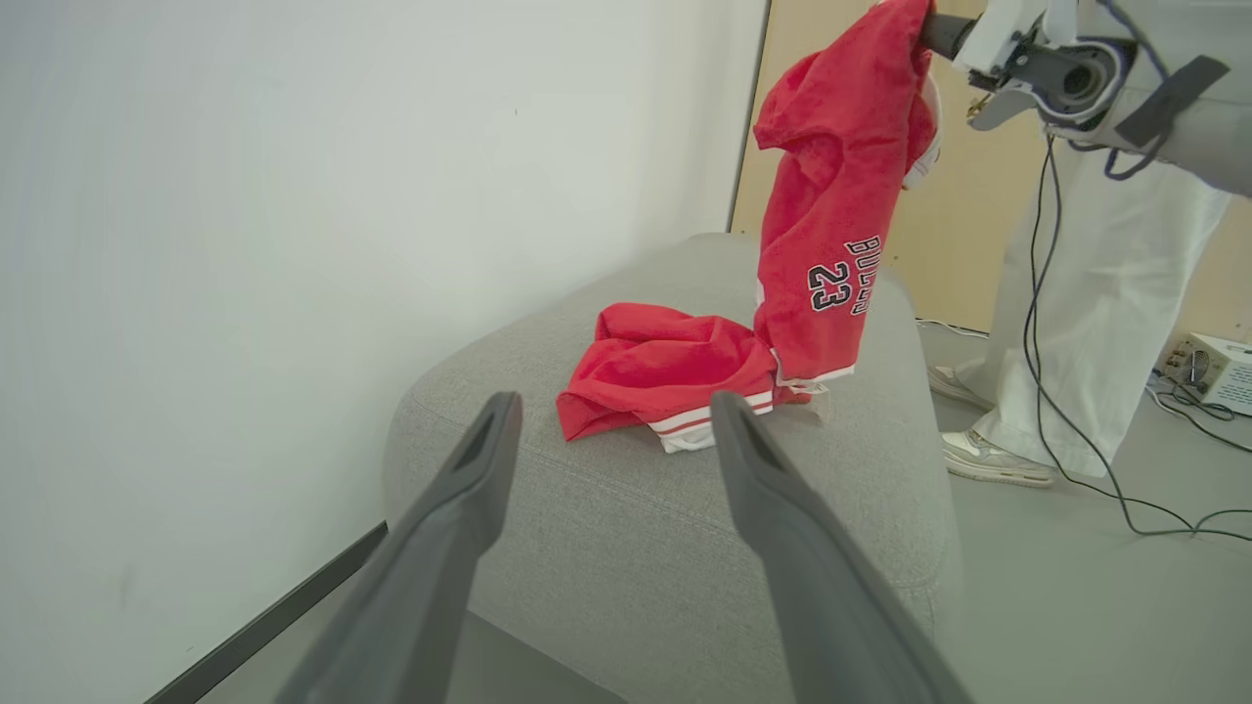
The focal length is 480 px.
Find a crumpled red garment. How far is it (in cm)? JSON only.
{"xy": [665, 366], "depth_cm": 39.5}
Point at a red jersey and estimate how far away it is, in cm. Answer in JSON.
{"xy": [831, 197], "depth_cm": 30.8}
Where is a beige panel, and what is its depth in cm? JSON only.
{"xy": [963, 215], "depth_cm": 139.1}
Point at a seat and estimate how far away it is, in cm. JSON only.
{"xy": [606, 529], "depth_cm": 38.0}
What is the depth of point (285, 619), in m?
0.55
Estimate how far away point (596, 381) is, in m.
0.39
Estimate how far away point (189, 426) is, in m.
0.41
